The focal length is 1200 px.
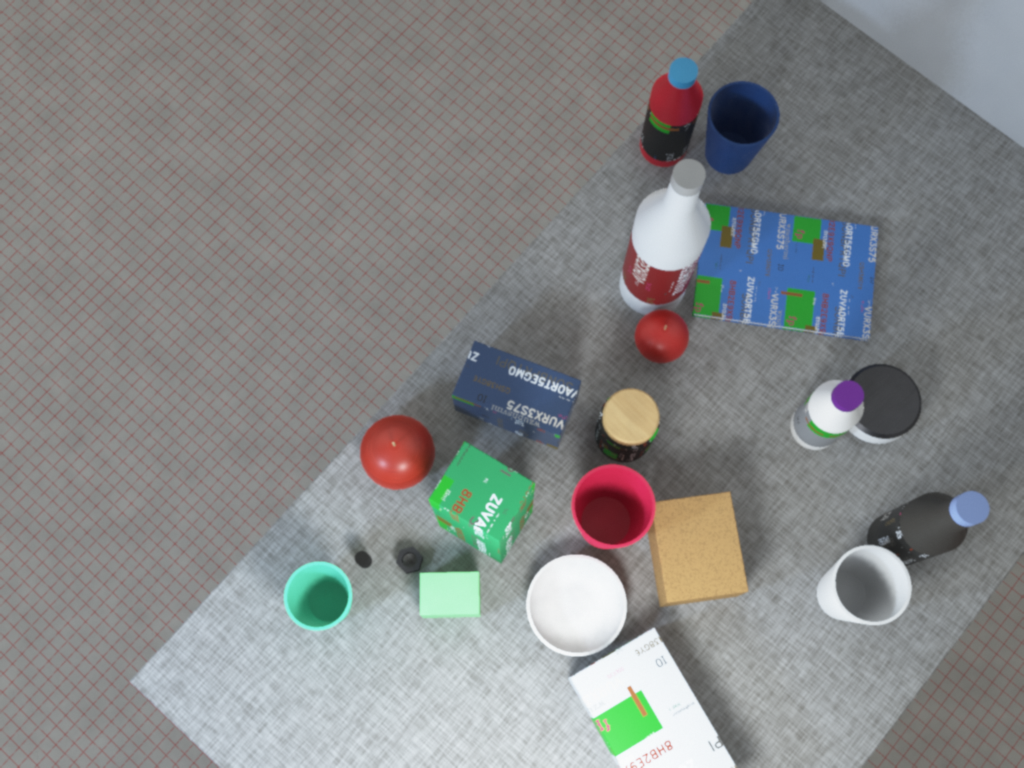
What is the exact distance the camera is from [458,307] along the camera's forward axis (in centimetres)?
220.8

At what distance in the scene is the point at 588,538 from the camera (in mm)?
1198

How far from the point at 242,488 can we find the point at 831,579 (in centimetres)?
122.3

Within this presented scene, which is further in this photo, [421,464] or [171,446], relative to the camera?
[171,446]

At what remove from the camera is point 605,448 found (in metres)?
1.297

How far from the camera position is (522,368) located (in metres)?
1.283

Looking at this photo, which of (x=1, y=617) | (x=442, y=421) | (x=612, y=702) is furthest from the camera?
(x=1, y=617)

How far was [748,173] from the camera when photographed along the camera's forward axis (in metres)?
1.419

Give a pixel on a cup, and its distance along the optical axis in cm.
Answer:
(865, 587), 128.9 cm

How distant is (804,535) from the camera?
51.56 inches

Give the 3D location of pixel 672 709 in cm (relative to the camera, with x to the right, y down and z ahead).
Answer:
(16.1, 32.7, 120.4)

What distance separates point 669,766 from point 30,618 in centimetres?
131.9

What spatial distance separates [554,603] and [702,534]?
17.7cm

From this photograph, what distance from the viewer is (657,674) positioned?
3.978ft

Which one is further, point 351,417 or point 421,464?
point 351,417

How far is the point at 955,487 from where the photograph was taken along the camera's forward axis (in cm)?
132.3

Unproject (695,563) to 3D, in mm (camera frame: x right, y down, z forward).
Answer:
(189, 185, 1236)

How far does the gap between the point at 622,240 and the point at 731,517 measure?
1.166 ft
